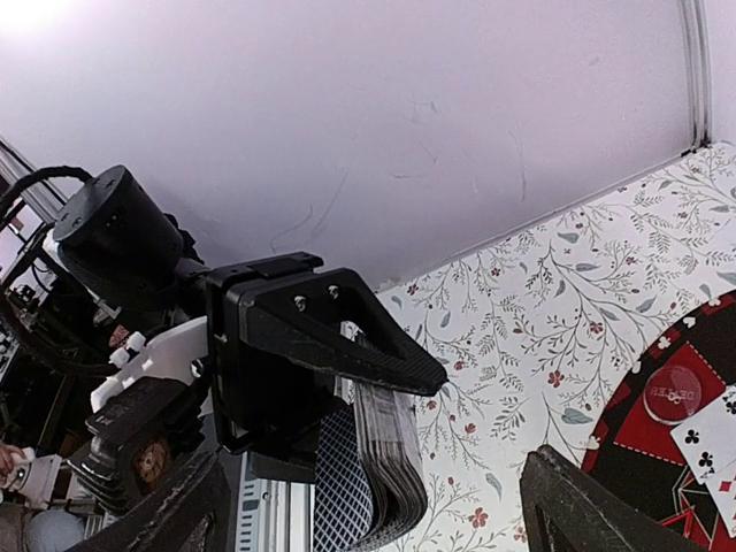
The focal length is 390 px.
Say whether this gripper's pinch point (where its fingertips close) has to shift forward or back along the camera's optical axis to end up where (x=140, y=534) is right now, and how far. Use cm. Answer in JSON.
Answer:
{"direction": "back", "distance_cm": 3.9}

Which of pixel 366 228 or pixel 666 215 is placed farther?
pixel 366 228

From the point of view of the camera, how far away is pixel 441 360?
1.516ft

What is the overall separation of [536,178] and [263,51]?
0.426 metres

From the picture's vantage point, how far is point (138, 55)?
0.395m

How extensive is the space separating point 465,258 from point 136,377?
48.7 centimetres

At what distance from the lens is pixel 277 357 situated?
0.176m

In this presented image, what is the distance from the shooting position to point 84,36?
360mm

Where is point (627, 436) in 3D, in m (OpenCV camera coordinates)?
(0.240, 0.151, 0.290)

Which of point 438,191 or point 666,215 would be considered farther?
point 438,191

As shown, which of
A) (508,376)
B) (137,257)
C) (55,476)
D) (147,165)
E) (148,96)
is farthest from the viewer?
(55,476)

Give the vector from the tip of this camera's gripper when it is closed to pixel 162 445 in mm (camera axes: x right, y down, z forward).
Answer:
(-77, 10, 26)

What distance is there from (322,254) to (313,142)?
18.9 centimetres

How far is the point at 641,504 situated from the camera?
0.242 m

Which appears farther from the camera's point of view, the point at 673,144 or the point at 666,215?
the point at 673,144

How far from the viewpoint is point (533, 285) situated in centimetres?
46.5

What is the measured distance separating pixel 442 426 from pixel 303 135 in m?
0.399

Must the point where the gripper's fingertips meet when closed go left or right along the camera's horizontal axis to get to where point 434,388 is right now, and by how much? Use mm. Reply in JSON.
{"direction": "right", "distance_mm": 22}

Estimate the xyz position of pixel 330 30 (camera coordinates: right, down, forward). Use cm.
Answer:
(-4.7, -29.3, 40.7)

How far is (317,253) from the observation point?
2.033 feet

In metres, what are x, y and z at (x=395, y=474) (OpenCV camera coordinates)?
(0.009, 0.068, 0.121)

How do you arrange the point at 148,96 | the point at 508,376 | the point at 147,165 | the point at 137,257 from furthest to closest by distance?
the point at 147,165, the point at 148,96, the point at 508,376, the point at 137,257

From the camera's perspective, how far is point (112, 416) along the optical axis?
0.106 metres

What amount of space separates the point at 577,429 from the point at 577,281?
18.8cm

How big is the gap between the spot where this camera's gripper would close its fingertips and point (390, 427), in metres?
0.040

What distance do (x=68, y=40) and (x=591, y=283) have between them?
0.757 meters

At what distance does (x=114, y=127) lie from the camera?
453 mm
